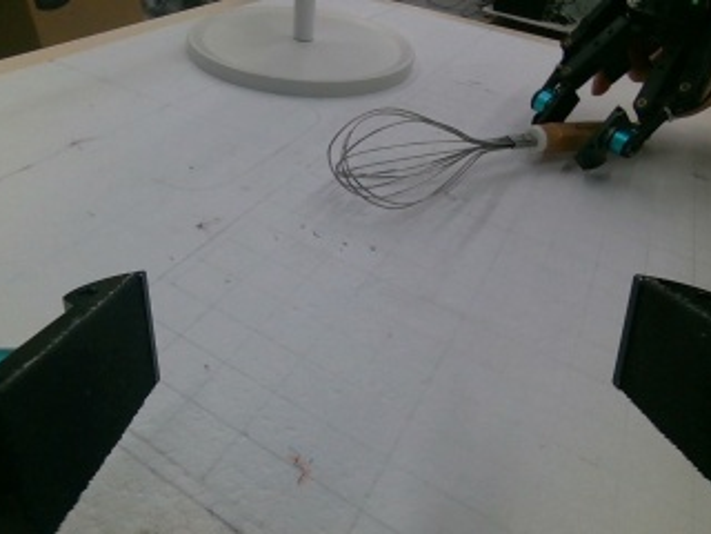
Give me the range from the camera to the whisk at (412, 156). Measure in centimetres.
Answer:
The whisk at (412, 156) has a depth from the camera of 33.7 cm.
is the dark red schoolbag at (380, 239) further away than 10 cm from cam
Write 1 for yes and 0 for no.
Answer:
No dark red schoolbag in view, so I can't say.
